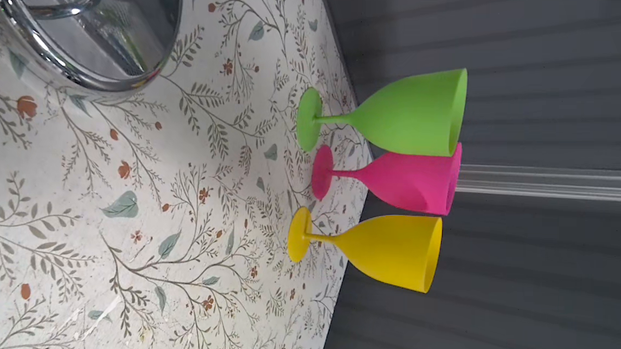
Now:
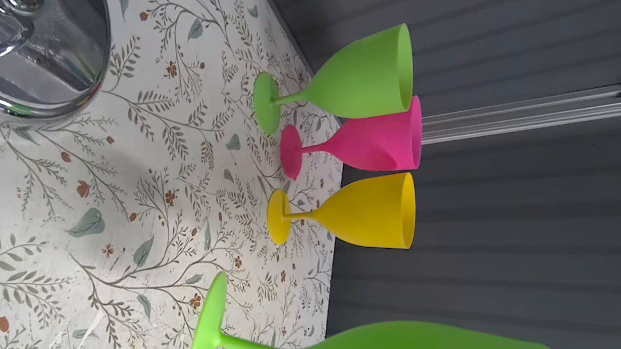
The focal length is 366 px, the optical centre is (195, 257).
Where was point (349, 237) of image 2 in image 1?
[368, 270]
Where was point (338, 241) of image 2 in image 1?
[353, 270]
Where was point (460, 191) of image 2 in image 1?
[478, 244]
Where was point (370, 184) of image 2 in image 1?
[400, 221]
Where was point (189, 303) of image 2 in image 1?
[201, 303]
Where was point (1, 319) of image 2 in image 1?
[24, 286]
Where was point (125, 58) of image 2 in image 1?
[187, 46]
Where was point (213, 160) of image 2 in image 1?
[250, 166]
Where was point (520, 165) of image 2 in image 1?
[542, 231]
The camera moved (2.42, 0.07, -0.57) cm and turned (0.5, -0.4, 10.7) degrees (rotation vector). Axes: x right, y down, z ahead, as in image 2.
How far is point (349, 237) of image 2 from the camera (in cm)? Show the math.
Same point in image 1: (368, 270)
Lens distortion: small
With the camera's turn undone = (368, 270) rotated by (-0.5, 0.4, -10.7) degrees = (371, 241)
Disparity in x = 371 - 349 = 22 px
Pixels from centre = 371 - 195 = 176 px
Depth = (focal length * move right - pixels from centre * move ahead) / disparity = (366 * 2.42 - 176 * (-0.57)) / 22 = (885.72 - (-100.32)) / 22 = 986.04 / 22 = 44.8 cm
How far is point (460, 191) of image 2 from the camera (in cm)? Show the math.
Same point in image 1: (478, 244)
Lens distortion: small
With the camera's turn undone = (478, 244) rotated by (-0.5, 0.4, -10.7) degrees = (475, 194)
Disparity in x = 475 - 460 = 15 px
Pixels from centre = 475 - 195 = 280 px
Depth = (focal length * move right - pixels from centre * move ahead) / disparity = (366 * 2.42 - 280 * (-0.57)) / 15 = (885.72 - (-159.6)) / 15 = 1045.32 / 15 = 69.7 cm
